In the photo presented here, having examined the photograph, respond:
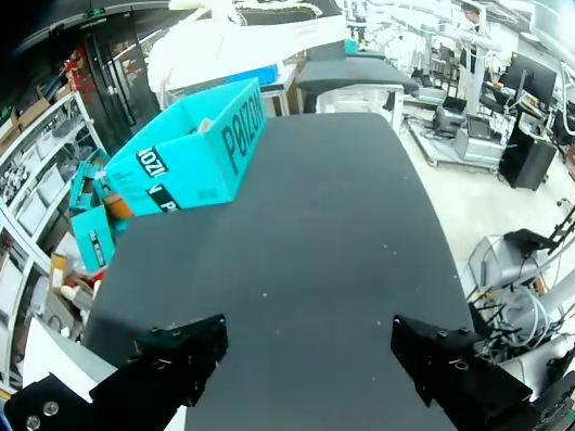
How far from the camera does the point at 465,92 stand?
4.688 ft

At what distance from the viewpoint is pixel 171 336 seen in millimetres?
73

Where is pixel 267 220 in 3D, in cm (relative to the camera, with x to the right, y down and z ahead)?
(-3.4, 0.9, 39.2)

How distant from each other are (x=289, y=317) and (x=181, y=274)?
19.9 centimetres

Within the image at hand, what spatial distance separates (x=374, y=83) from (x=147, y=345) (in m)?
1.36

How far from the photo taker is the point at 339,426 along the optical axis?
163mm

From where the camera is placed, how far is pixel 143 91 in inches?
107.41

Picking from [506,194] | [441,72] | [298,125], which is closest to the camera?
[298,125]

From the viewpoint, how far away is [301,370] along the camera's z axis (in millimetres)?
218

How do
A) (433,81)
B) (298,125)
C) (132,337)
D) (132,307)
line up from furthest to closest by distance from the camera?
(433,81) > (298,125) > (132,307) > (132,337)

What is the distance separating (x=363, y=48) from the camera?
8.452ft

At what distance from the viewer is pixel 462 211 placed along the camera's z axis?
1229 mm

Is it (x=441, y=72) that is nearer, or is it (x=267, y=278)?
(x=267, y=278)

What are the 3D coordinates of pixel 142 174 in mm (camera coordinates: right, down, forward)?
(-294, -91, 393)

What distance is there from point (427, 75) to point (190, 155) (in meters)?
3.54

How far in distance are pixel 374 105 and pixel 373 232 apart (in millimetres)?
2690

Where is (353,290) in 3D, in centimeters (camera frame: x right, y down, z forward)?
(8.5, 9.7, 27.8)

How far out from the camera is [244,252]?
1.163 feet

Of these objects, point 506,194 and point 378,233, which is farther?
point 506,194

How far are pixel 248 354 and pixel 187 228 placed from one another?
10.76 inches

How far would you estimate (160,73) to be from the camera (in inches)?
4.91

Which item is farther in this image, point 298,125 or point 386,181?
point 298,125

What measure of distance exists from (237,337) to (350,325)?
0.480ft
